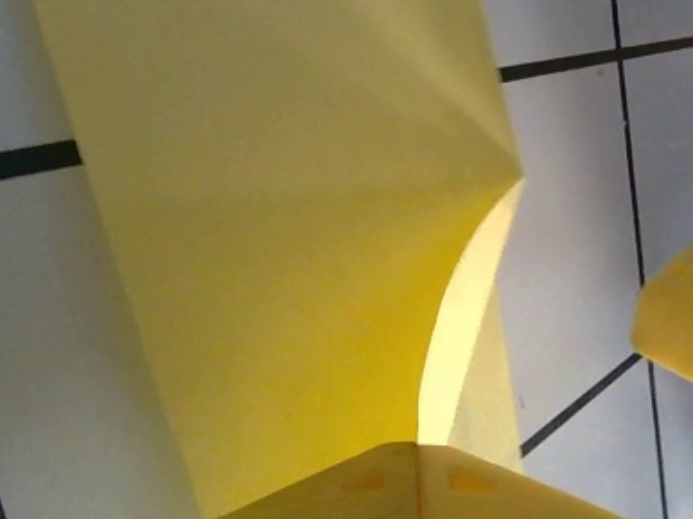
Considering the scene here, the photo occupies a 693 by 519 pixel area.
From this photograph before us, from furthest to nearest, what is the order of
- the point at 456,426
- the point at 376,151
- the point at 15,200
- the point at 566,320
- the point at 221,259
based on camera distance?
the point at 566,320 → the point at 456,426 → the point at 376,151 → the point at 221,259 → the point at 15,200

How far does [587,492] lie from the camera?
0.219 m

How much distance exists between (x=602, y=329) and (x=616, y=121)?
6.6 centimetres

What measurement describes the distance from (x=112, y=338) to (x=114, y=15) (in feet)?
0.167

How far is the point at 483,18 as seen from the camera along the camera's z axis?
0.172m

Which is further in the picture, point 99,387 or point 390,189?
point 390,189

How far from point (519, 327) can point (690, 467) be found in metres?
0.134

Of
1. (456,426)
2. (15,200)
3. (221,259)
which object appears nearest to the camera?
(15,200)

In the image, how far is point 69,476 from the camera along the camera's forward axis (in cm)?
11.3

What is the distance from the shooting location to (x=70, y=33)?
0.356 feet

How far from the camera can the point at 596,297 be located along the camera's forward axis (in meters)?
0.216

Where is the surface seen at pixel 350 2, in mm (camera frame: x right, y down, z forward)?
(1, -53, 144)

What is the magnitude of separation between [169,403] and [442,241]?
74mm

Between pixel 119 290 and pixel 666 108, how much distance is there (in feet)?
0.674

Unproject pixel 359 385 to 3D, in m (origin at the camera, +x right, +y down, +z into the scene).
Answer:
(0.003, 0.026, 0.153)

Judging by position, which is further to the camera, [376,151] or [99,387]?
[376,151]

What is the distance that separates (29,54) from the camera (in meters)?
0.105

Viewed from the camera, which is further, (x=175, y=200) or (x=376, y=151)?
(x=376, y=151)

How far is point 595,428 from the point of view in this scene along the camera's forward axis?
0.219 metres

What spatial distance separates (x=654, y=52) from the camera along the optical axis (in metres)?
0.235

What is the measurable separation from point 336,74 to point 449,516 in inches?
3.75

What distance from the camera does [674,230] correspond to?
25.1 cm

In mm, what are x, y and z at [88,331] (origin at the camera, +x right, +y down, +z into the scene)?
(-40, 11, 114)
